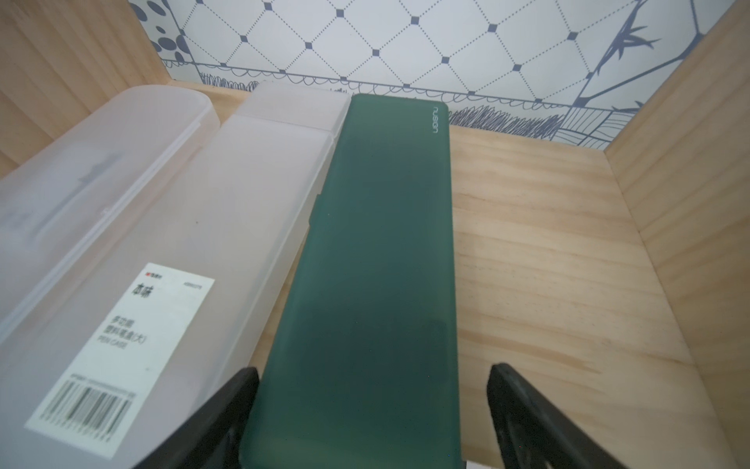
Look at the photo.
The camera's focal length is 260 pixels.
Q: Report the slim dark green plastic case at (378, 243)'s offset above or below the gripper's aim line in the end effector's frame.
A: 3.0 centimetres up
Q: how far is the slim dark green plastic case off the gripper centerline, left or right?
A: 0.2 centimetres to the right
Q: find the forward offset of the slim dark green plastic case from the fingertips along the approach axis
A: 4.0 centimetres
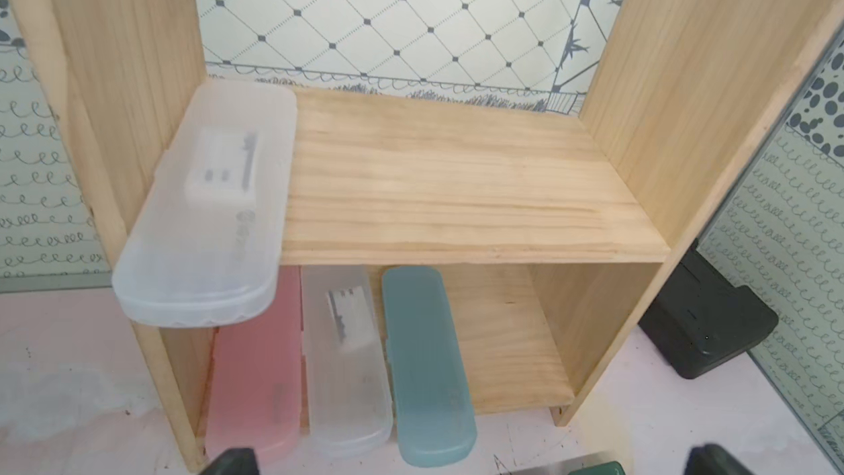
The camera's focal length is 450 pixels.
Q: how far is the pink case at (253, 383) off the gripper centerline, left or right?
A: 20.0 centimetres to the left
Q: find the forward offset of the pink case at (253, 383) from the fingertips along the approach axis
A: 24.3 centimetres
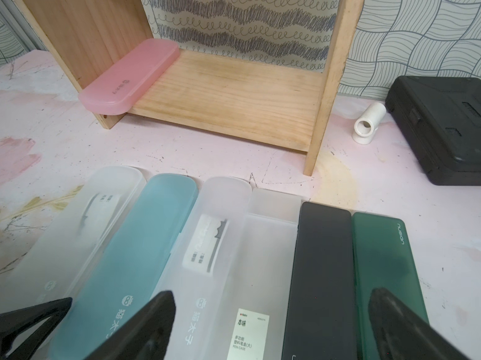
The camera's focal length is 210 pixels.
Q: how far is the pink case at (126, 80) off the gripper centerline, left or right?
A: 23.4 centimetres to the left
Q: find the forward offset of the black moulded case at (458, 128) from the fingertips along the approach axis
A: 27.9 centimetres
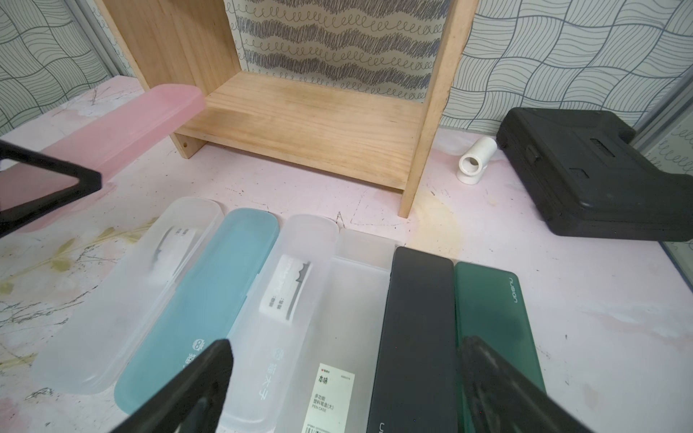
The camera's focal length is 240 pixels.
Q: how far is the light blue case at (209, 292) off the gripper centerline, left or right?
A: 14.9 centimetres to the left
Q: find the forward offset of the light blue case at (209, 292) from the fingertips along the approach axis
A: 13.9 centimetres
